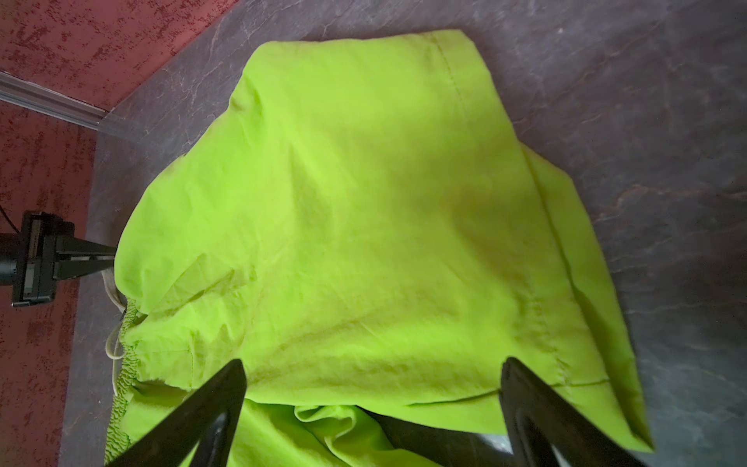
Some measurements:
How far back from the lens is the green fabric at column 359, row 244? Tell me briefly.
Maybe 18.4 cm.
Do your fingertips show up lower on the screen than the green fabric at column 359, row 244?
Yes.
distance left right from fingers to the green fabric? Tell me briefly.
0.5 cm left.
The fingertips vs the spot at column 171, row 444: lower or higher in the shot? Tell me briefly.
In the shot, the fingertips appear higher than the spot at column 171, row 444.
